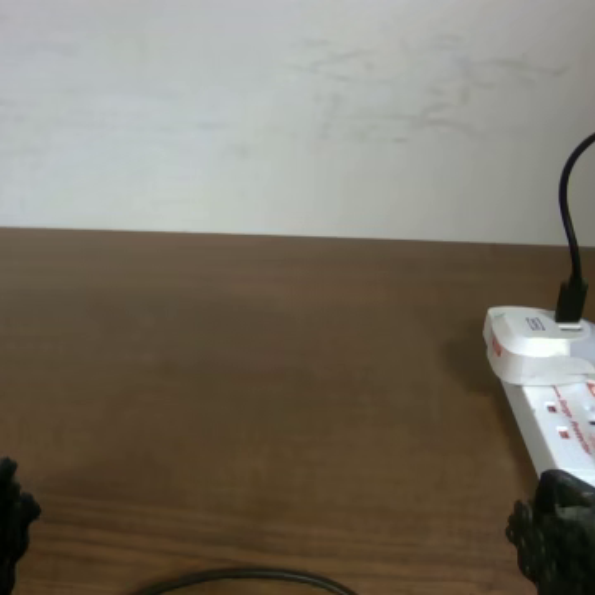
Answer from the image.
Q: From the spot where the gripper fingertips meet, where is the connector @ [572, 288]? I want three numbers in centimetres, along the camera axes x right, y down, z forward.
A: (18.8, -3.9, 24.6)
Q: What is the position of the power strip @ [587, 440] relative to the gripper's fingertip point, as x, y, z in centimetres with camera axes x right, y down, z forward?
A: (17.9, 4.9, 21.3)
